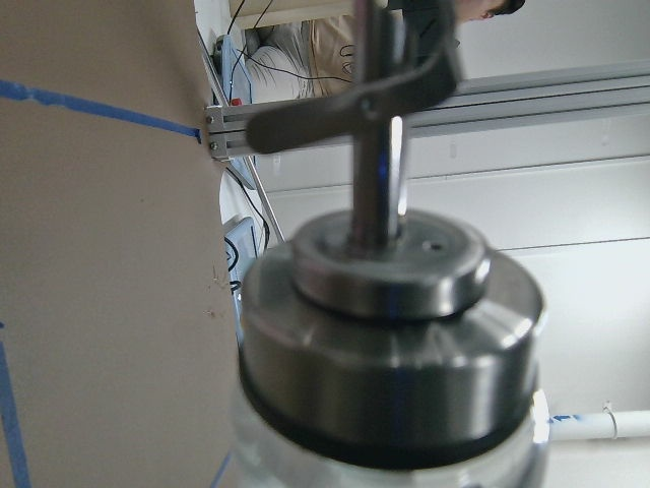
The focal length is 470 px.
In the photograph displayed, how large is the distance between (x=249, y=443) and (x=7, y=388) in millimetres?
152

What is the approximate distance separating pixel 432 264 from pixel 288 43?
5.068 feet

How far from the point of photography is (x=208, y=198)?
591mm

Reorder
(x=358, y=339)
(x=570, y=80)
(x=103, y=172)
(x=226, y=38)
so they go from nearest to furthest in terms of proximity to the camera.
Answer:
(x=358, y=339), (x=103, y=172), (x=570, y=80), (x=226, y=38)

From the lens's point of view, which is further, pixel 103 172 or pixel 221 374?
pixel 221 374

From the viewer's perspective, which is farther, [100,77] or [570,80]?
[570,80]

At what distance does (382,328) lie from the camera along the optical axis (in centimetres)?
15.5

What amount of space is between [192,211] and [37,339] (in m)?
0.28

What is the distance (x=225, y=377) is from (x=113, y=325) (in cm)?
27.6

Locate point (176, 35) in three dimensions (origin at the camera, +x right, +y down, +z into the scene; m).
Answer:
(-0.169, -0.234, 0.529)

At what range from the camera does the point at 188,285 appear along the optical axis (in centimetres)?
50.4

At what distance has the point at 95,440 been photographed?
12.70 inches

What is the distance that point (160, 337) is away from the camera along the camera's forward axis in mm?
432

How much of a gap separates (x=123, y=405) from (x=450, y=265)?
30.5cm

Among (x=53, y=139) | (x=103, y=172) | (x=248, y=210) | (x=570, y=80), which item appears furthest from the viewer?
(x=248, y=210)

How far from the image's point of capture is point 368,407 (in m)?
0.15

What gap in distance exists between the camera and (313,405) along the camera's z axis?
15.4 cm

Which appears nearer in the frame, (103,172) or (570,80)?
(103,172)

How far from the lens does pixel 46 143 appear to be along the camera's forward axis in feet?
0.97

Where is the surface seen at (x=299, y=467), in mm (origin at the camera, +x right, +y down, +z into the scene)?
(-10, 81, 170)

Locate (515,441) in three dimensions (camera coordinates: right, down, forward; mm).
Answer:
(80, 84, 199)

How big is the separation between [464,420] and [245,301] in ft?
0.29

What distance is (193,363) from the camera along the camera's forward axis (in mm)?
502
